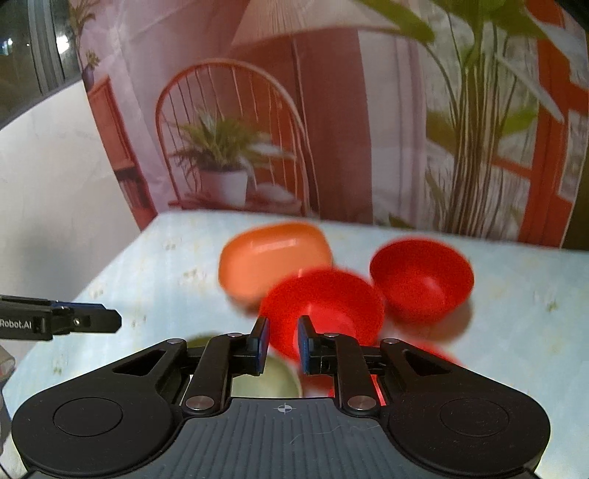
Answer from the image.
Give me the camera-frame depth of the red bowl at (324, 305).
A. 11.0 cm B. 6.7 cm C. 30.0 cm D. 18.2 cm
C
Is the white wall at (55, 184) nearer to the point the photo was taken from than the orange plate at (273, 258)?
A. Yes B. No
B
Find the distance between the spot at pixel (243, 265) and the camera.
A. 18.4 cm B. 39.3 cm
B
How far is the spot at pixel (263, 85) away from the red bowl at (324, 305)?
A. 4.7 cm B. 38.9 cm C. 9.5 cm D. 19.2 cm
B
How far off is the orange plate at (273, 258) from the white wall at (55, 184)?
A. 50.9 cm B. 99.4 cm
B
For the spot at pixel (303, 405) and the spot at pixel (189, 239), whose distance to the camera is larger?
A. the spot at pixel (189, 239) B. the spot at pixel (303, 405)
A
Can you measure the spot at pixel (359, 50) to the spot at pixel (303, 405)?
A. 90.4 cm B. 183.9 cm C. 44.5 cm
C
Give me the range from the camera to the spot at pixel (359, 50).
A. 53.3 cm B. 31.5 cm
B
